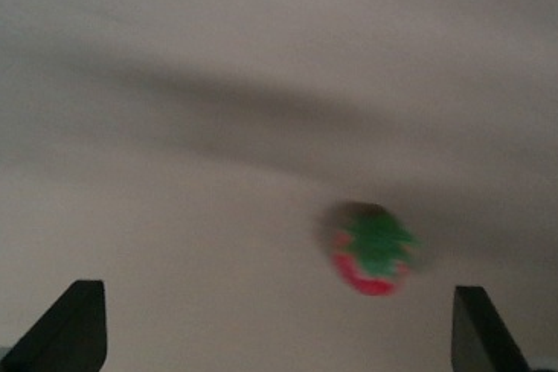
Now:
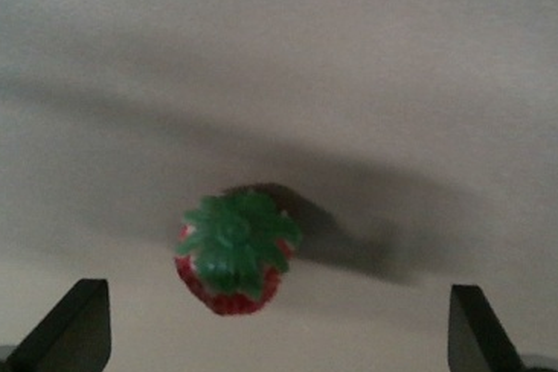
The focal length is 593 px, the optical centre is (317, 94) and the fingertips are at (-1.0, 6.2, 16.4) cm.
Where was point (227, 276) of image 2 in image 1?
[376, 269]
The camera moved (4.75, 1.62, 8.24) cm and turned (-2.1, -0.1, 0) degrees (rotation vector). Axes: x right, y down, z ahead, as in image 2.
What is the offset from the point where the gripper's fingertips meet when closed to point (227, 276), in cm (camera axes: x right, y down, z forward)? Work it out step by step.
Same point in image 1: (376, 269)
Lens distortion: small
Corrected for the turn = (376, 269) rotated by (2.1, 0.1, 0) degrees = (376, 246)
Shift in x = 376 - 227 = 149 px
Pixels from centre = 376 - 317 = 59 px
Depth = (focal length × move right - pixels from centre × move ahead) / shift = (593 × 4.75 - 59 × 8.24) / 149 = (2816.75 - 486.16) / 149 = 2330.59 / 149 = 15.6 cm
Right of the camera = (x - centre x) × depth / focal length = (227 - 317) × 15.6 / 593 = -2.4 cm
Down from the camera = (y - centre y) × depth / focal length = (276 - 94) × 15.6 / 593 = 4.8 cm
From the fingertips = (right, down, depth) - fingertips = (-2.4, 4.8, 15.6) - (-1.0, 6.2, 16.4) = (-1.4, -1.4, -0.8) cm
Would closing now pinch that exact spot? maybe
